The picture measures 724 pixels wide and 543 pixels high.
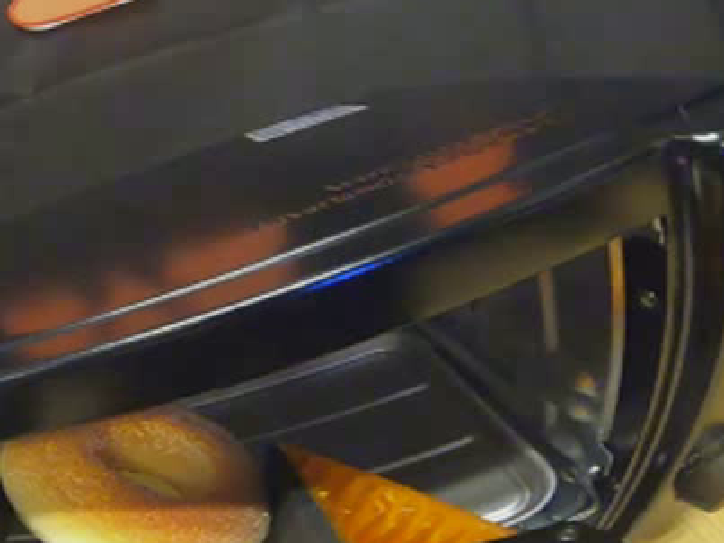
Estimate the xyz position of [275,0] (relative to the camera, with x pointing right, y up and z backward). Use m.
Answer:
(-0.071, 0.337, -0.580)

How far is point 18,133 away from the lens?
53.6 centimetres

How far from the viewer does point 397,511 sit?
0.371 feet

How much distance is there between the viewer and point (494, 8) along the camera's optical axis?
0.666 meters

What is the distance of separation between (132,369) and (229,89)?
577 mm

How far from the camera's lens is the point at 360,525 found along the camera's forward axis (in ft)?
0.355

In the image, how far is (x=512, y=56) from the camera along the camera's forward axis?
27.38 inches

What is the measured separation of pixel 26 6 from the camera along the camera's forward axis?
0.488 m

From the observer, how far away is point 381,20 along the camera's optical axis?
2.060 ft

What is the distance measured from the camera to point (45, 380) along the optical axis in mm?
82

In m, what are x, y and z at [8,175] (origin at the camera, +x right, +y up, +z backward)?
(-0.379, 0.123, -0.547)

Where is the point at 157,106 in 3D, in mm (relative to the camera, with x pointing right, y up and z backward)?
(-210, 204, -579)

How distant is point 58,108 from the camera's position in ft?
1.780

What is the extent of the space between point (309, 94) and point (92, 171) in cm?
26.3
